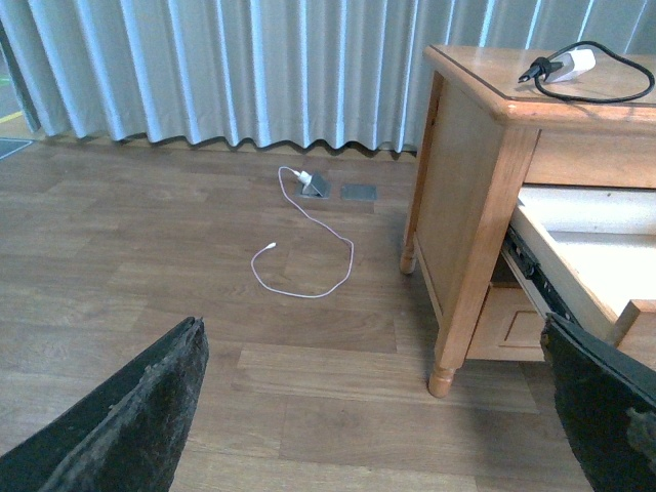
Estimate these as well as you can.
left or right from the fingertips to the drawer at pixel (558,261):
right
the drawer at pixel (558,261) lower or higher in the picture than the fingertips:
higher
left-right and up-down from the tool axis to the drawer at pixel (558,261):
0.222 m right; 0.143 m down
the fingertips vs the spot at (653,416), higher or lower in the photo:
higher
